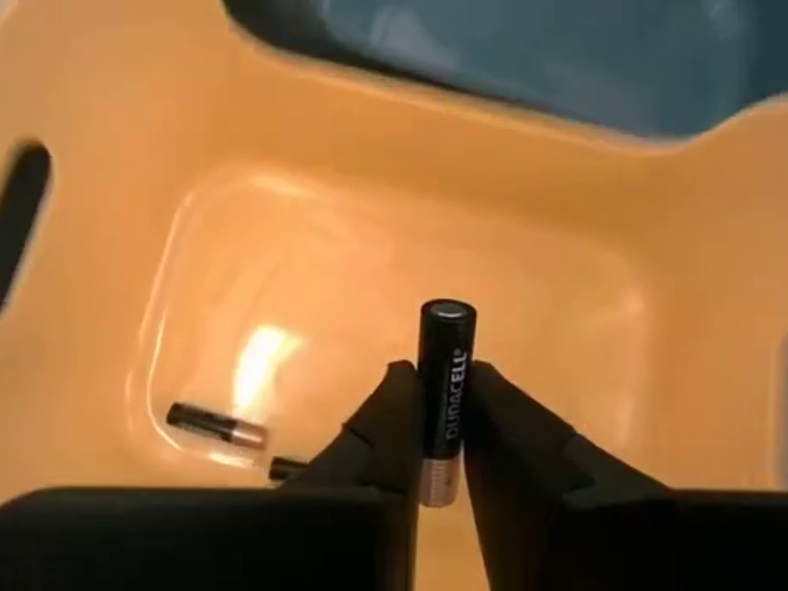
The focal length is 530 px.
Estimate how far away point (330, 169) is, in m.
0.265
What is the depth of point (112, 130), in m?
0.205
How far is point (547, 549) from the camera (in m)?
0.058
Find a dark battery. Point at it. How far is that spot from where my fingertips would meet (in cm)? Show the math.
Where the fingertips would meet: at (439, 395), depth ~ 11.0 cm
Dark battery: at (447, 399), depth ~ 9.4 cm
Forward = object depth - fingertip depth = 9.4 - 11.0 = -1.6 cm
Right of the fingertips ~ 0.0 cm
Down from the fingertips ~ -0.2 cm
Distance = sqrt(forward**2 + right**2 + down**2) = sqrt((-1.6)**2 + 0.0**2 + (-0.2)**2) = 1.6 cm
